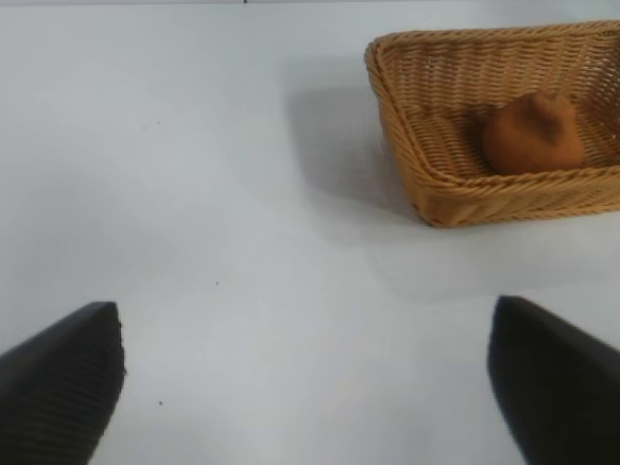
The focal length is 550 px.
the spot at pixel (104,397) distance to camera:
11.5 cm.
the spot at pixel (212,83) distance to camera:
56.9 cm.
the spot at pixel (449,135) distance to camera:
51.9 cm.
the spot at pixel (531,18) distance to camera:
69.6 cm.
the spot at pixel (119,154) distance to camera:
49.8 cm.
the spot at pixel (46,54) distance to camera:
57.5 cm.
